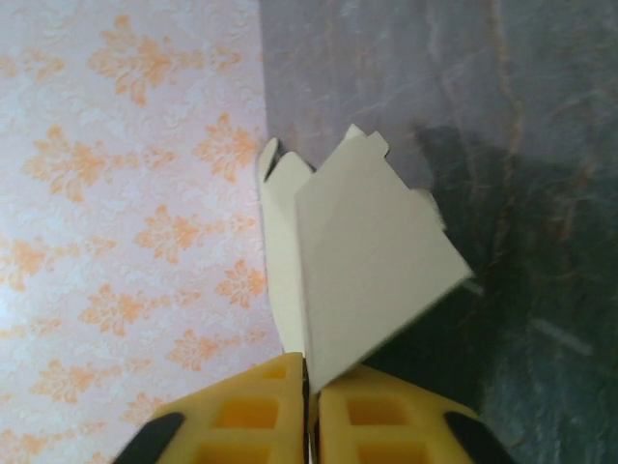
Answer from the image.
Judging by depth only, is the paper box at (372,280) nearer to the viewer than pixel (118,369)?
Yes
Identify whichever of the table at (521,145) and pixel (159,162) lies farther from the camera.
Pixel (159,162)
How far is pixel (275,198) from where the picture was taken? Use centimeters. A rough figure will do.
Approximately 31 cm
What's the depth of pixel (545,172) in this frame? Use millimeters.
Approximately 87 mm
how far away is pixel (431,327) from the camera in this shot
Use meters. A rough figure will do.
Approximately 0.14 m
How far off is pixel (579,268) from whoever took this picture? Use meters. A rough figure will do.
Approximately 0.08 m
